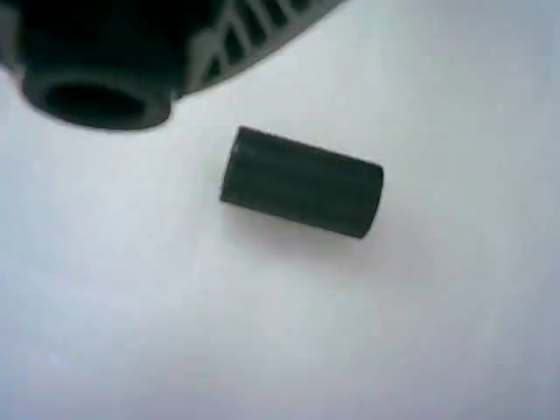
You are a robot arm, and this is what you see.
In the real scene, pixel (311,138) and pixel (67,188) are separated by 13 centimeters, point to point.
In the real scene, pixel (185,108) and pixel (390,182) are separated by 12 centimeters, point to point.
The depth of pixel (185,108) is 21 centimeters.
The range from the camera to pixel (67,188) is 21 centimeters.
Pixel (311,138) lies at roughly 21 centimeters from the camera.
The range from the camera to pixel (390,182) is 22 centimeters.
